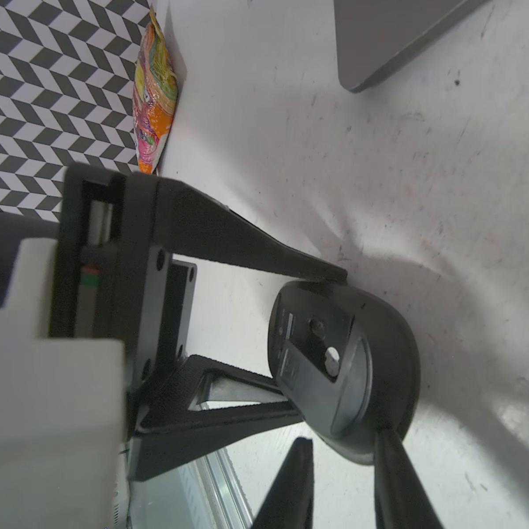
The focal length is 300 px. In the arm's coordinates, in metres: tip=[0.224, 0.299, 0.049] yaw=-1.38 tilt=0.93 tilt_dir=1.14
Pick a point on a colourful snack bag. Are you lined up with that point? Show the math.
Colourful snack bag: at (157, 92)
Going straight down, the gripper lands at: (354, 427)
Error right in the image ≈ -0.281 m
Error up in the image ≈ 0.238 m
Image right, in the arm's axes = (cos(yaw), sin(yaw)) = (cos(-1.38), sin(-1.38)) = (0.190, -0.982)
Image up, in the arm's axes = (-sin(yaw), cos(yaw)) = (0.982, 0.190)
Move = error right × image right + error up × image up = -0.281 × (0.190, -0.982) + 0.238 × (0.982, 0.190) = (0.180, 0.321) m
New position = tip + move = (0.224, 0.299) + (0.180, 0.321) = (0.404, 0.620) m
Length of the move = √(0.180² + 0.321²) = 0.368 m
Lined up (within 0.02 m)? 0.368 ≥ 0.02, so no
